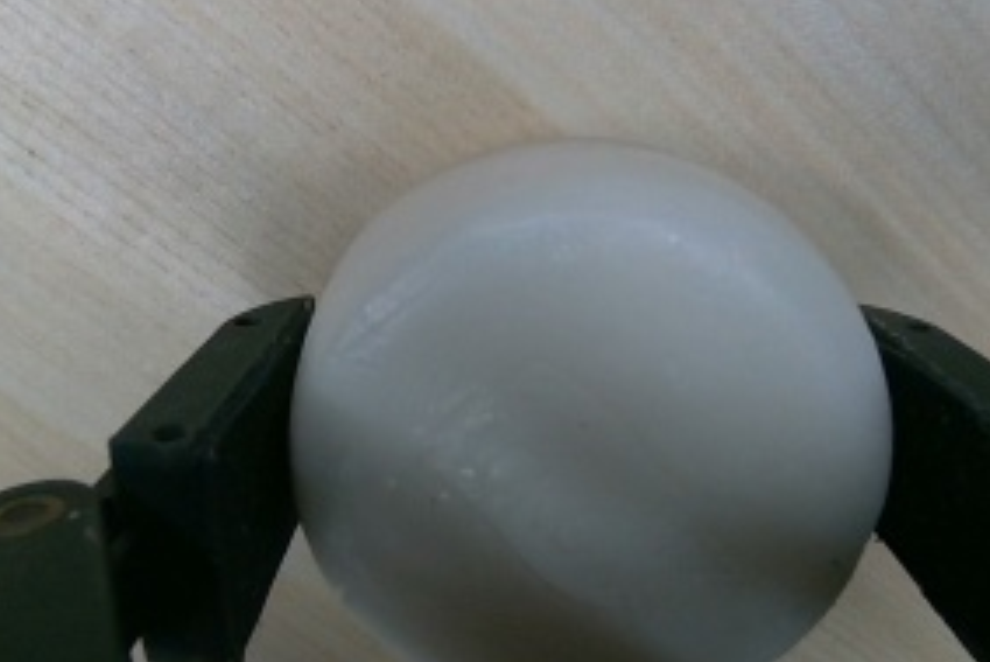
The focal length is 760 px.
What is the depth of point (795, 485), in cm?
7.4
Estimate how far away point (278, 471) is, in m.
0.081
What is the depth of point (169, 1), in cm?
9.8
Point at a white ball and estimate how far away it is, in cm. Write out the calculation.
Location: (592, 408)
Opposite edges: (295, 429), (886, 429)
Apparent size = 886 - 295 = 591 px
True size ≈ 6.1 cm
Distance = focal length × true size / apparent size = 760 × 6.1 / 591 = 7.8 cm
